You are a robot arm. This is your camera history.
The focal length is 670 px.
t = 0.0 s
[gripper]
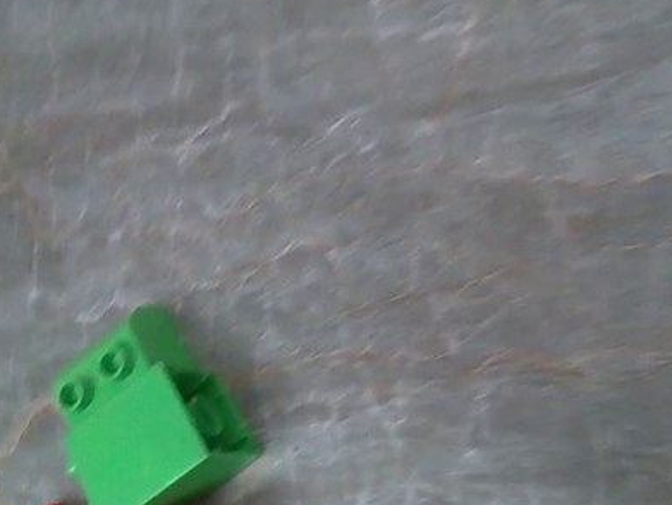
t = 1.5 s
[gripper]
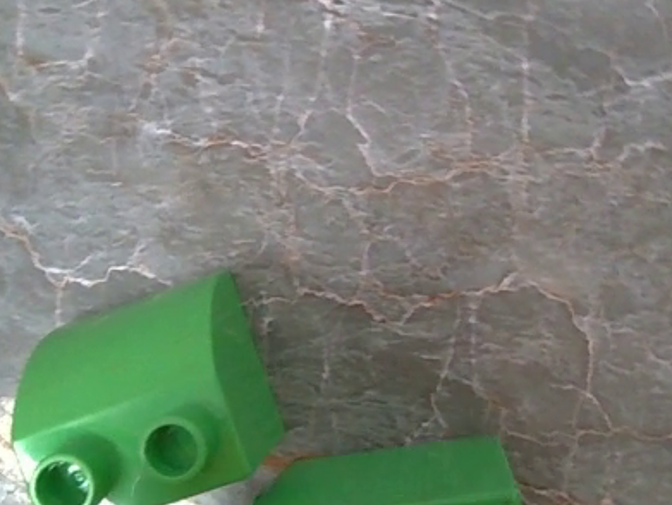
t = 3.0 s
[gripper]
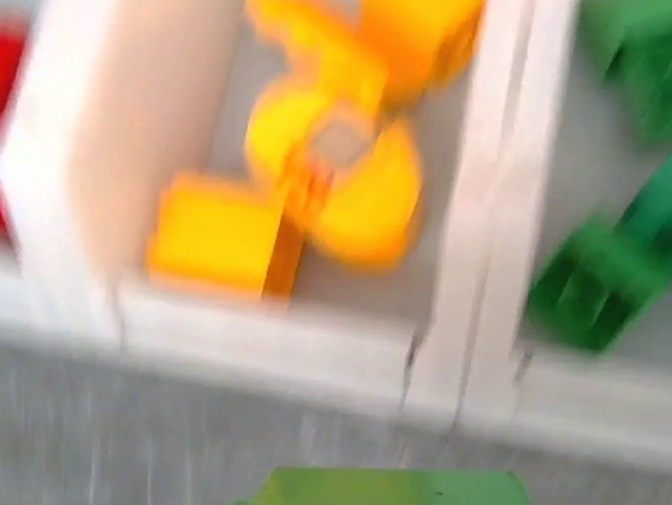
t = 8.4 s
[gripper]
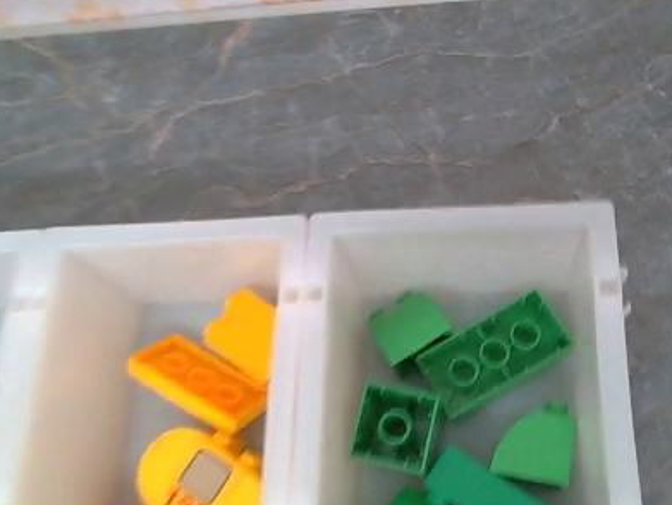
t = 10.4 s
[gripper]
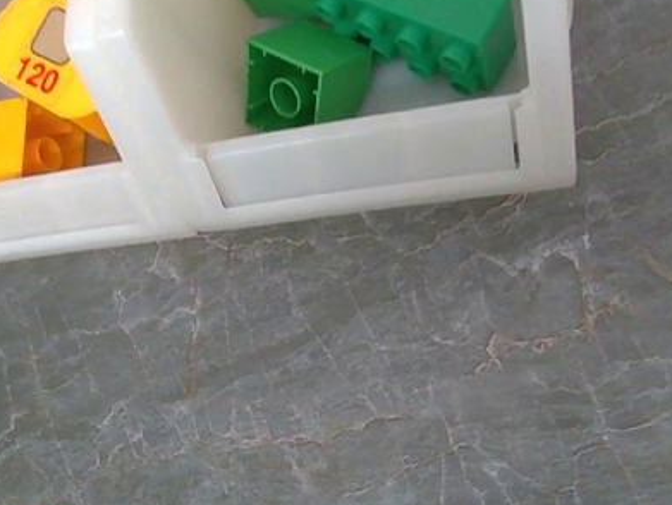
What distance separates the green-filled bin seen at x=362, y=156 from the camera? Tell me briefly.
About 19.4 centimeters from the camera.

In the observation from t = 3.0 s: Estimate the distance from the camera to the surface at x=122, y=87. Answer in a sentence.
It's about 20.0 centimeters away.

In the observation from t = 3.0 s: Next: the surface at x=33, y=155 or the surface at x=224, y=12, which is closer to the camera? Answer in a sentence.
The surface at x=33, y=155 is closer.

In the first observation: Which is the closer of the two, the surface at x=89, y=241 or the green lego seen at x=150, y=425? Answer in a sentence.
The green lego seen at x=150, y=425 sits closer.

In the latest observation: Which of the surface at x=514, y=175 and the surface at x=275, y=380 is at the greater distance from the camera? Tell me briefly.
The surface at x=275, y=380, I'd say.

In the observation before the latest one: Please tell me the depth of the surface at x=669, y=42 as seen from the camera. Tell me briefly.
Depth: 36.4 centimeters.

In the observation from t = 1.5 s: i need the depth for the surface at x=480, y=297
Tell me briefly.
Maybe 11.9 centimeters.

